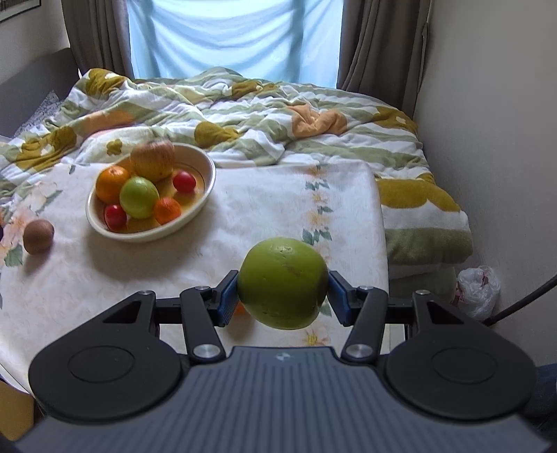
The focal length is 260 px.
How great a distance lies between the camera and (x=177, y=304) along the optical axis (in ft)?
0.287

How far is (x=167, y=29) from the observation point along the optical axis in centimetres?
116.7

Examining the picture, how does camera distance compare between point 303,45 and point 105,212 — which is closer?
point 105,212

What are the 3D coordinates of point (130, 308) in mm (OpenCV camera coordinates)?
(-54, 34, 76)

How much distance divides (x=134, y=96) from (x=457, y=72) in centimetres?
125.7

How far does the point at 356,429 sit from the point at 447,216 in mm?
544

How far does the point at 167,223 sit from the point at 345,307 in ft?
0.767

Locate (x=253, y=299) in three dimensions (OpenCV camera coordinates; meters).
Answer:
(-0.013, 0.040, 0.116)

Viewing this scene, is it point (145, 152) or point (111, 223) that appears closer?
point (111, 223)

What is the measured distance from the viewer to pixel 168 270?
27.0 centimetres

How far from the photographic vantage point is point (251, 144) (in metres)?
0.668

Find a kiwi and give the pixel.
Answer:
(38, 236)

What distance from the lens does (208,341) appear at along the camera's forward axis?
62mm

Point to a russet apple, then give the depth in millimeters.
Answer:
(153,159), 325 millimeters

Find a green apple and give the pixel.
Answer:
[139,197]

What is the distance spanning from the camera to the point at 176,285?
0.847 feet

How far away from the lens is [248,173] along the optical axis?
410 mm

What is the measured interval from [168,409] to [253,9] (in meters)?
1.582

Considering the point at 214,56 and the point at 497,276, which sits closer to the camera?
the point at 497,276

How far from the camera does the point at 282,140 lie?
2.549ft

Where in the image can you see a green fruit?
[283, 283]
